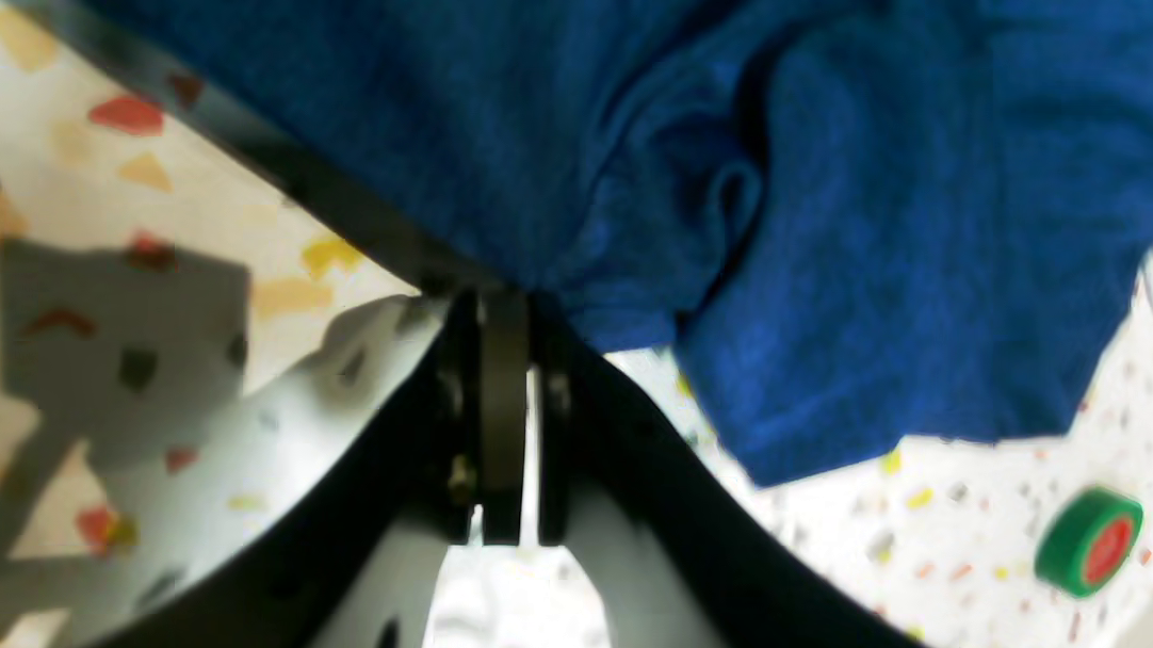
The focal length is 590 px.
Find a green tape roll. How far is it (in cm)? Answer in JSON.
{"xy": [1088, 538], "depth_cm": 24.9}
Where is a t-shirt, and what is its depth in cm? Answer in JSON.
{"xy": [793, 213], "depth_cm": 14.3}
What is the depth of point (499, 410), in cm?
9.1
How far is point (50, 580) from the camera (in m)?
0.131
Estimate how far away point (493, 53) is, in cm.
11.5
